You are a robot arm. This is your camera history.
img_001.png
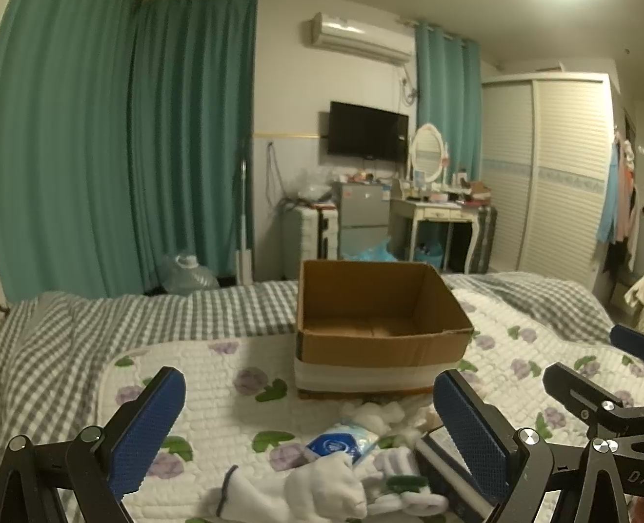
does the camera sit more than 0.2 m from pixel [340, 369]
Yep.
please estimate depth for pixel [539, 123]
1.93 m.
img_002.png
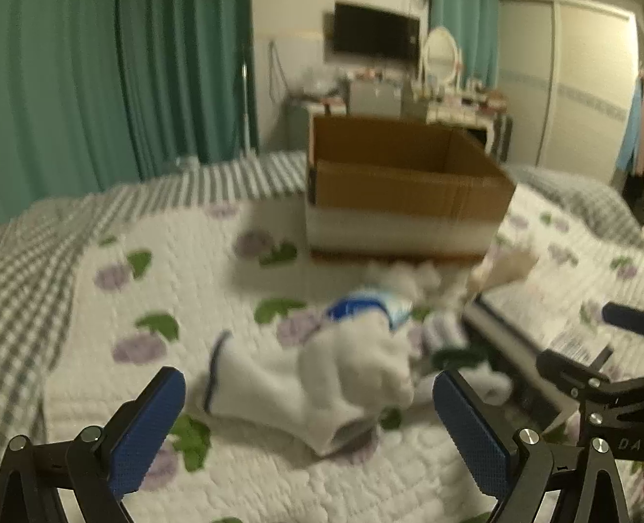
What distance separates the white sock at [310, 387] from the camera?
0.16 m.
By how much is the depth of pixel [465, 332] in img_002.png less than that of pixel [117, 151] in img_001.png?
1.27 m.
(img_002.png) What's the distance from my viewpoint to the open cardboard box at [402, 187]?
0.25 m.
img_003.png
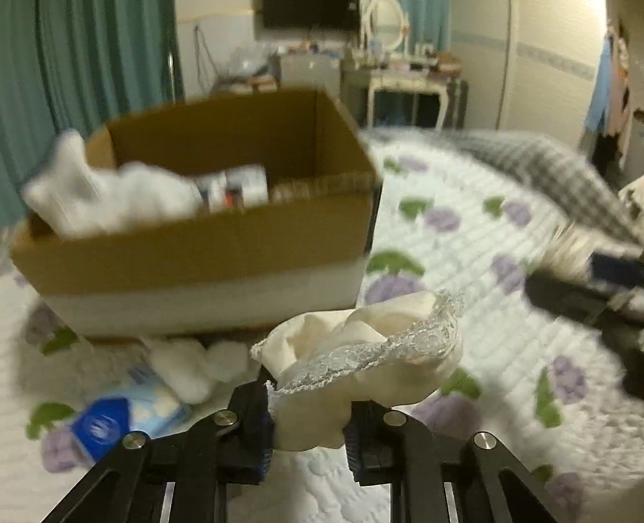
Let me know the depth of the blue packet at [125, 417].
0.13 m.
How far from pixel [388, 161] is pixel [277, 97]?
0.18 m.
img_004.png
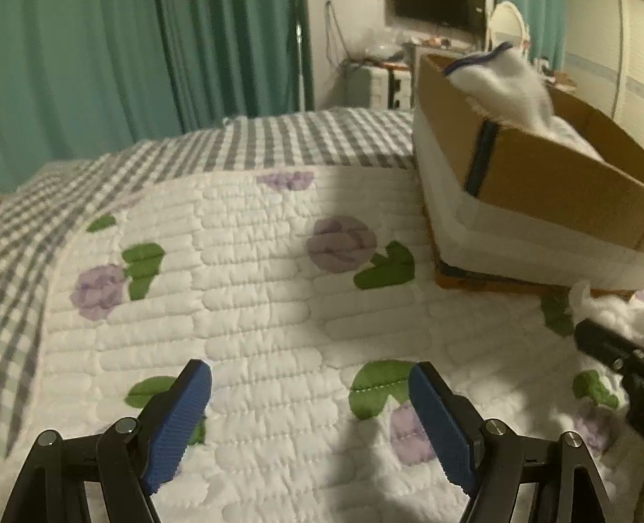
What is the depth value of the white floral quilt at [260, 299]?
0.16 m.
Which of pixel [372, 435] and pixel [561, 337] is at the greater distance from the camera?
Pixel [561, 337].
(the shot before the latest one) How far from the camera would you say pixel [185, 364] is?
0.16 m.
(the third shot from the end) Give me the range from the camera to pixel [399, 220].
0.28 m.
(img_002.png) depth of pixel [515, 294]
0.20 m.
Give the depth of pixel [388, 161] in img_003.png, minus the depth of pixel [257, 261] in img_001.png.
-1.91 m.
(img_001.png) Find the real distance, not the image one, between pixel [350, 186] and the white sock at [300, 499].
1.93 m.
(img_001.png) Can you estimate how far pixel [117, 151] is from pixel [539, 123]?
3.25 m.
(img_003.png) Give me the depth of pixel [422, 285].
0.23 m.
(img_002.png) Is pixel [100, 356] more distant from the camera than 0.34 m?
Nope.
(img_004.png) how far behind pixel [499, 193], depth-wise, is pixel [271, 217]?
0.08 m.
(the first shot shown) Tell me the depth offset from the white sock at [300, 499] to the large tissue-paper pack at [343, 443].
0.09 m.
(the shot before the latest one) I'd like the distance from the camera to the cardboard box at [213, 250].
0.13 m.
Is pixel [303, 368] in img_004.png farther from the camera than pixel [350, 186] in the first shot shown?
Nope.
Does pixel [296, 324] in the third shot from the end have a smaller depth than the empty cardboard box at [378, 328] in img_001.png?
Yep.
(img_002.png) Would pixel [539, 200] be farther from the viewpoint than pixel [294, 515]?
Yep.
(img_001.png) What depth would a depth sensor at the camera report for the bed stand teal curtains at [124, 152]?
1.61 m.
